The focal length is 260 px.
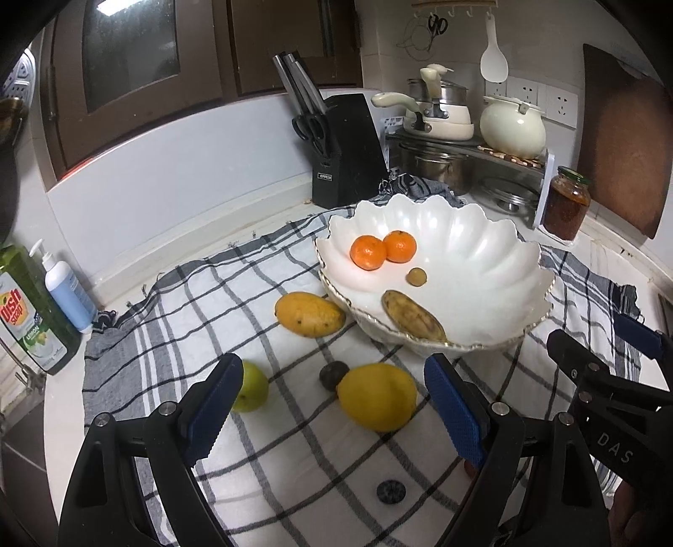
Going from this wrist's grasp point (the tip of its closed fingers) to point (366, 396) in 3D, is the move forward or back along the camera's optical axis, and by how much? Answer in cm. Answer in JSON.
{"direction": "forward", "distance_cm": 4.3}

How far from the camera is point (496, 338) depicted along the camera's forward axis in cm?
22.7

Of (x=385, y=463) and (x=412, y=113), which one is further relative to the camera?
(x=412, y=113)

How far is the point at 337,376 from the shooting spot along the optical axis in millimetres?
218

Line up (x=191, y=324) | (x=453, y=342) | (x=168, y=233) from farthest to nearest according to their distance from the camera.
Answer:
(x=168, y=233)
(x=191, y=324)
(x=453, y=342)

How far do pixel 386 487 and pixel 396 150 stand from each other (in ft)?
2.118

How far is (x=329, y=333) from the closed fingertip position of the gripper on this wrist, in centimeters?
13.5

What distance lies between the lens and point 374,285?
0.319 m

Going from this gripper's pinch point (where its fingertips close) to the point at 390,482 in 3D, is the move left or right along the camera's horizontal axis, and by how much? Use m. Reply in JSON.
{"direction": "right", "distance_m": 0.042}

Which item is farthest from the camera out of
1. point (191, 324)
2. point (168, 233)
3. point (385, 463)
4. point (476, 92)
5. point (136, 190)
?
point (476, 92)

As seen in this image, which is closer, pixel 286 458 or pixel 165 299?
pixel 286 458

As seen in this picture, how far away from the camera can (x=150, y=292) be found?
33.8 cm

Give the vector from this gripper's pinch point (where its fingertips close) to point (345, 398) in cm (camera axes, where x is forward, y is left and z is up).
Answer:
(5.2, -0.9, -5.0)

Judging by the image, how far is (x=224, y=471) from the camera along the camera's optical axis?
16.6cm

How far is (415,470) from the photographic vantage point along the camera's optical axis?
161 mm

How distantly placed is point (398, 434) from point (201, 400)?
0.574 ft

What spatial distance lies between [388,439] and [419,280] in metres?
0.186

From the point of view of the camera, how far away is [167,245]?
40.1 cm

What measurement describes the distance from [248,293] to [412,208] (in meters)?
0.273

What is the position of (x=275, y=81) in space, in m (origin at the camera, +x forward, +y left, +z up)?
(0.429, 0.127, 0.450)

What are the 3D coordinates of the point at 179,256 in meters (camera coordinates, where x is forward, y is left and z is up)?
(0.425, 0.289, 0.055)

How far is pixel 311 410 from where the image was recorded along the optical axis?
0.212 meters

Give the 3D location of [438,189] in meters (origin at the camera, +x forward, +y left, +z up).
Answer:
(0.503, -0.227, 0.210)

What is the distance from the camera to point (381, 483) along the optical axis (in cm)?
15.0

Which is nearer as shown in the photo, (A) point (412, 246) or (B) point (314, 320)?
(B) point (314, 320)

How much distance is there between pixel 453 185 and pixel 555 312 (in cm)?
37.5

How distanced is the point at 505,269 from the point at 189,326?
0.430m
